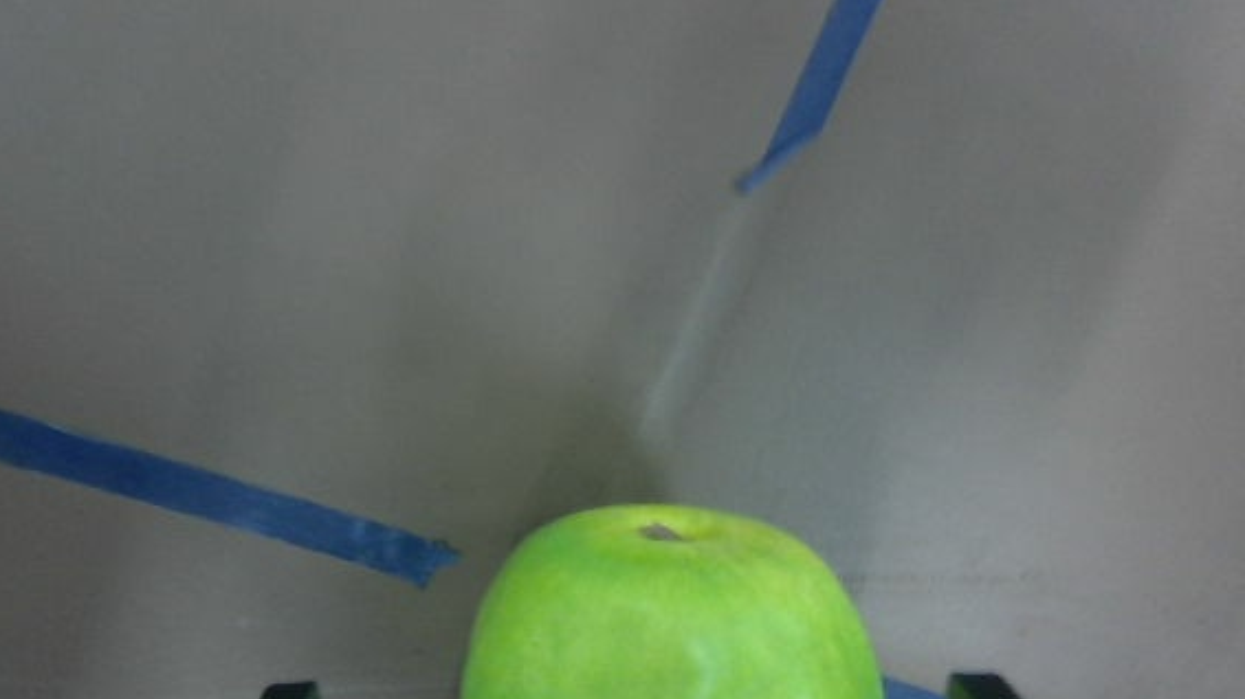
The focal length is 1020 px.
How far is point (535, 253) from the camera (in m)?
0.210
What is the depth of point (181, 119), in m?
0.187
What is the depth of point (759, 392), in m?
0.232
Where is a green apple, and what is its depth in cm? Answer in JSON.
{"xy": [676, 691], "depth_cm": 17.0}
